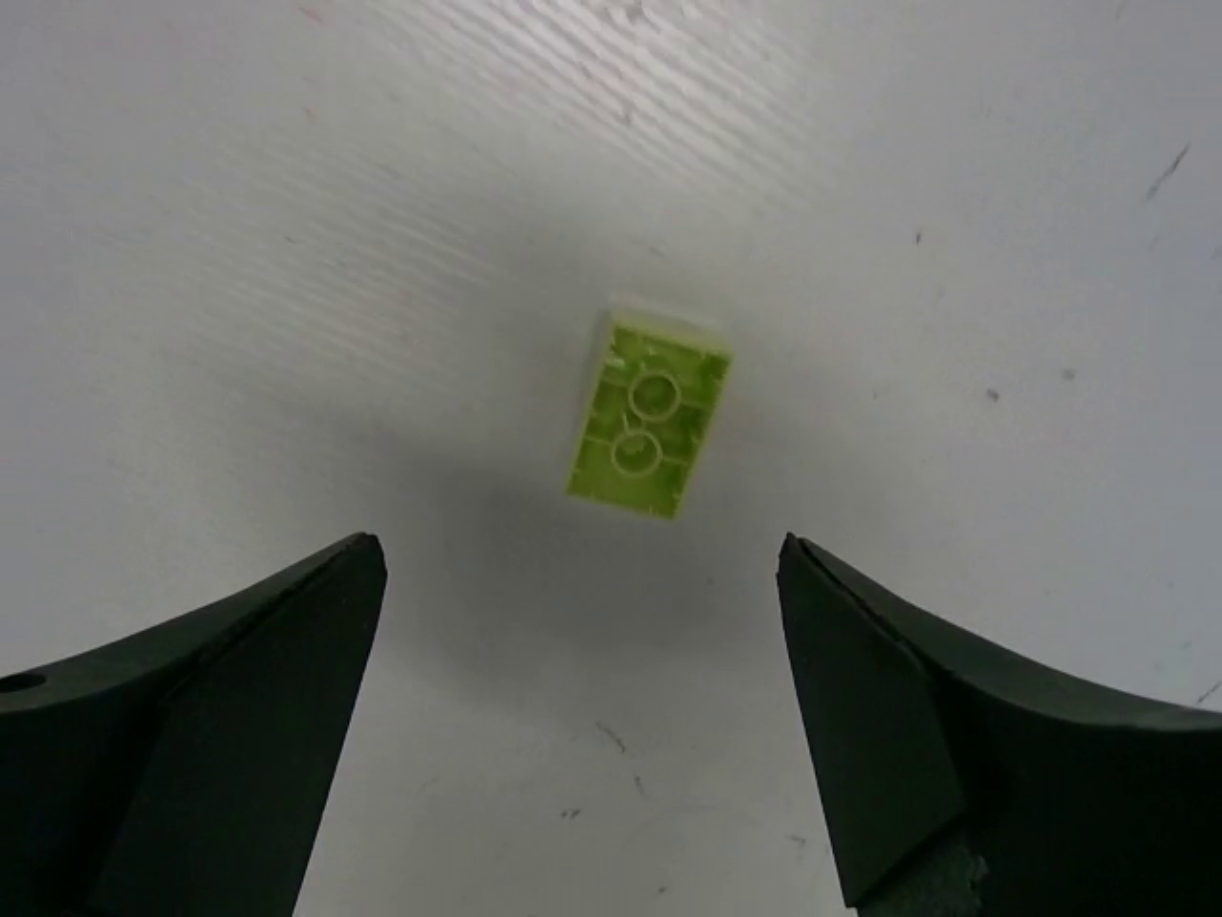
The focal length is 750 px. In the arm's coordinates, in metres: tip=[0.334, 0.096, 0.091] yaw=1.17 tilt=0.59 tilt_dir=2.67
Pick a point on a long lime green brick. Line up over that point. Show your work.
Long lime green brick: at (663, 367)
Going straight down, the gripper lands at: (580, 473)
Gap right in the picture ≈ 0.022 m
Gap up in the picture ≈ 0.029 m
Picture right, in the arm's axes = (cos(yaw), sin(yaw)) = (cos(1.17), sin(1.17)) = (0.390, 0.921)
Picture up, in the arm's axes = (-sin(yaw), cos(yaw)) = (-0.921, 0.390)
Move = gap right * picture right + gap up * picture up = 0.022 * (0.390, 0.921) + 0.029 * (-0.921, 0.390) = (-0.018, 0.032) m
Goal = tip + move = (0.334, 0.096) + (-0.018, 0.032) = (0.316, 0.128) m
Length of the move = sqrt((-0.018)^2 + 0.032^2) = 0.037 m
Lined up already (within 0.02 m)? 0.037 >= 0.02, so no
